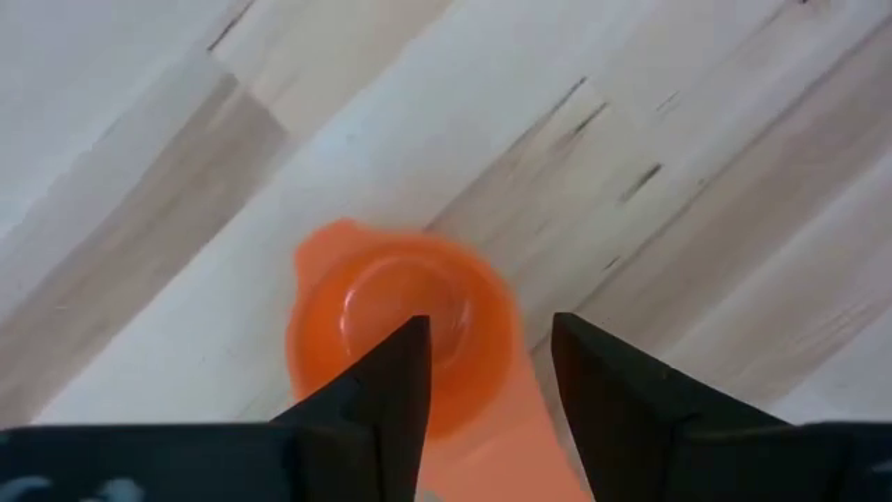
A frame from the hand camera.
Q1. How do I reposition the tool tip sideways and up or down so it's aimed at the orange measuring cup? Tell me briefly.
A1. Roughly 32 mm left and 3 mm up.

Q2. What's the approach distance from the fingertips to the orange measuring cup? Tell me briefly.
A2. 30 mm.

